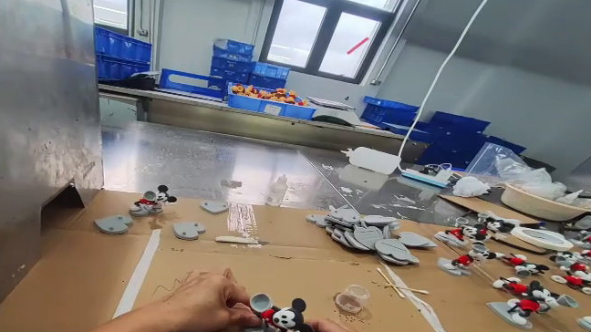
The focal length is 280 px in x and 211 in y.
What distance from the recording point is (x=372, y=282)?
40.8 centimetres

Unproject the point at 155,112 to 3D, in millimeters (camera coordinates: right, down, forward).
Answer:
(-631, -322, 1292)

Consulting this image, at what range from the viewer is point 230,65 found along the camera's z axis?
280.9 cm

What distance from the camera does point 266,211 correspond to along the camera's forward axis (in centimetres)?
58.3

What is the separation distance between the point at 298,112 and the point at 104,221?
3.491ft

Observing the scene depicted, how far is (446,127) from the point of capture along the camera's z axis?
3.883 m

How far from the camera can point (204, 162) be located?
810mm

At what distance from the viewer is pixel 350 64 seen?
11.733ft

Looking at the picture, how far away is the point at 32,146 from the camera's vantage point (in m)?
0.284

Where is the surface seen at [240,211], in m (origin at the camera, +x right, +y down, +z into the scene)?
(-0.109, 0.119, 0.550)

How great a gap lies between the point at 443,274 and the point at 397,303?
6.33 inches

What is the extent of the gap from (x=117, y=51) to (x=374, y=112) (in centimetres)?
276.9

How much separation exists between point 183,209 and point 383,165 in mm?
847

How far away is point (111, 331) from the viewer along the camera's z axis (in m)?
0.171

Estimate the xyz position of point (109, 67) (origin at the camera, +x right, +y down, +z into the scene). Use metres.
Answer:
(-0.754, -0.527, 1.177)

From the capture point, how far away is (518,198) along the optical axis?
110.3 centimetres

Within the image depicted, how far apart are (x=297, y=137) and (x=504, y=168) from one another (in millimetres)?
804
